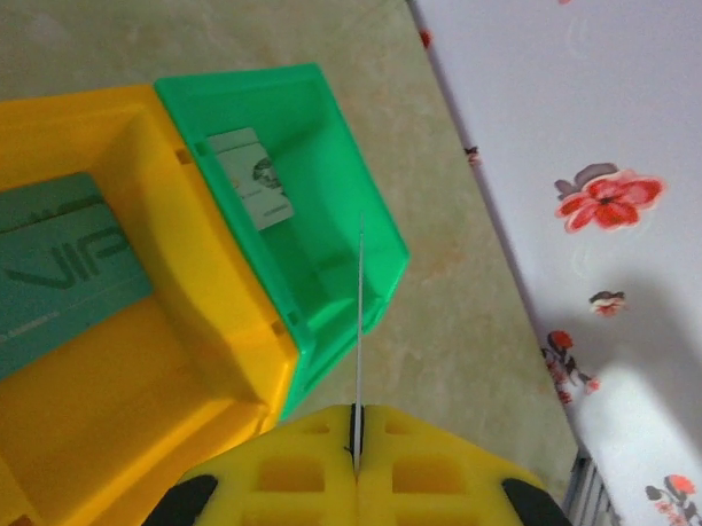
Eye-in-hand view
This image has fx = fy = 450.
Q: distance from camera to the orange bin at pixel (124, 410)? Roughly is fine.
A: approximately 9 in
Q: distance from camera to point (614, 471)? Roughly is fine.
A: approximately 26 in
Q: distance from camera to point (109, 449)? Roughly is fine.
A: approximately 8 in
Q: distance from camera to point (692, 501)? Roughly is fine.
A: approximately 24 in
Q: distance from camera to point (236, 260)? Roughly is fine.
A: approximately 8 in
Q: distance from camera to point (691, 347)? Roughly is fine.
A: approximately 22 in
